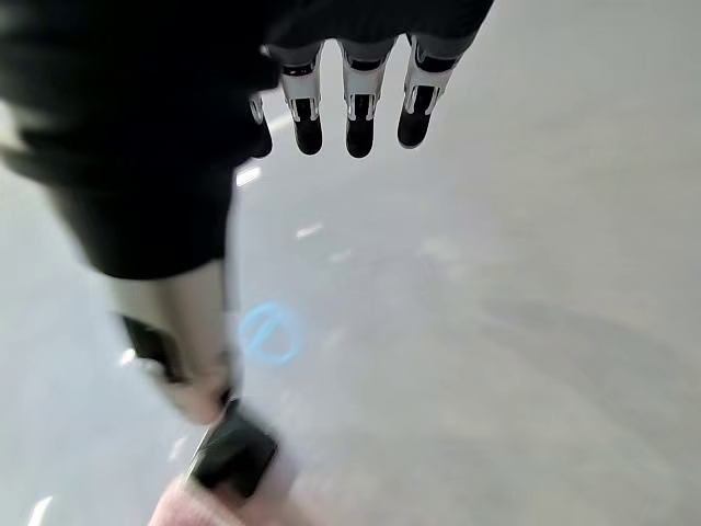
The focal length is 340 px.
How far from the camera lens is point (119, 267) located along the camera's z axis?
2.39 inches

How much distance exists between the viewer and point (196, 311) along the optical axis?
78 mm

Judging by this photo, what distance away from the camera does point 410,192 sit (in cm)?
37.4

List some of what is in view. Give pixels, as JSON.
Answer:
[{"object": "bracket", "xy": [232, 452]}]

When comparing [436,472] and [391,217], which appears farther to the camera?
[391,217]

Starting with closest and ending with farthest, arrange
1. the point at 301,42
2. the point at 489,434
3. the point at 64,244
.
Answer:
1. the point at 301,42
2. the point at 489,434
3. the point at 64,244

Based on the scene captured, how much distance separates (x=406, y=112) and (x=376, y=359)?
23.1 cm

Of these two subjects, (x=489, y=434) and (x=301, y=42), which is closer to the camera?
(x=301, y=42)

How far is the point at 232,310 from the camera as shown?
0.42 meters

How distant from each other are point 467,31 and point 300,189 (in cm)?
35.8

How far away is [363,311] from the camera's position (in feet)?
1.17

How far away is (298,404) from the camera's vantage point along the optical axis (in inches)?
13.75

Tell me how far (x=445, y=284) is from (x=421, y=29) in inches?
10.49

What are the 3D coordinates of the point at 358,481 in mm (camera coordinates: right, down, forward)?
(21, 177, 305)

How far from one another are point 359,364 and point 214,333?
25.9 centimetres

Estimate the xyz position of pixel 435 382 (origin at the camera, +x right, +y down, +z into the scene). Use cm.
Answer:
(8.9, 9.1, 30.7)

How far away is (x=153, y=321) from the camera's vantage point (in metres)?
0.08

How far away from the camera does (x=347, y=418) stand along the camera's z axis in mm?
327
